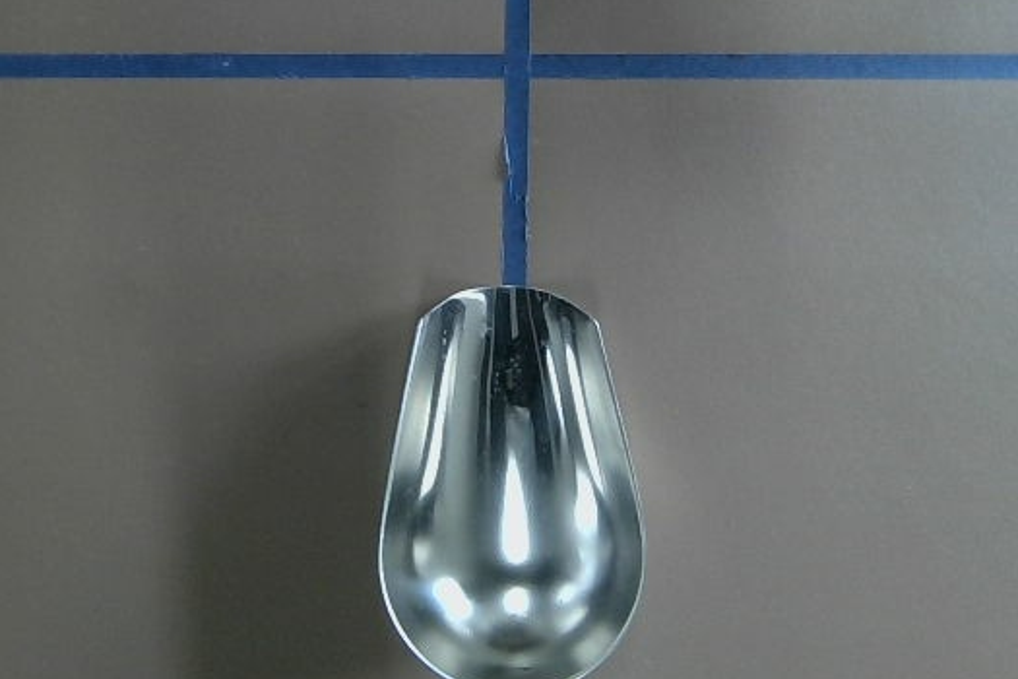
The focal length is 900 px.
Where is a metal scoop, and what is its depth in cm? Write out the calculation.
Pixel: (512, 526)
Endpoints: (382, 517), (638, 517)
Size in the image = 638 − 382 = 256 px
Real size ≈ 9.5 cm
Distance from the camera = focal length × real size ÷ size in the image = 900 × 9.5 ÷ 256 = 33.4 cm
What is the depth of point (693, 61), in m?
0.360
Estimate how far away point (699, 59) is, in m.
0.360
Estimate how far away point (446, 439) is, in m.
0.337
